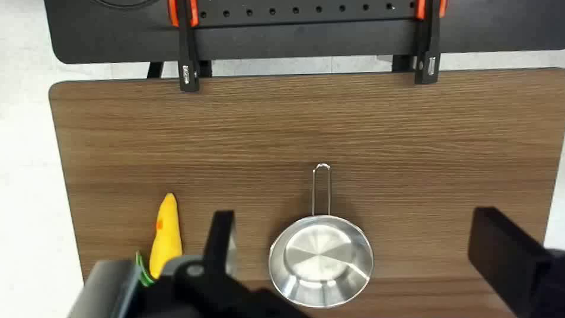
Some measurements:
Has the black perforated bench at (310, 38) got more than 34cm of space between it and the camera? yes
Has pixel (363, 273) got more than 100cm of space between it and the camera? no
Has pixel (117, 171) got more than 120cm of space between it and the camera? no
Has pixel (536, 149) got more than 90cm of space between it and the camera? no
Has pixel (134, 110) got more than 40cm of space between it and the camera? yes
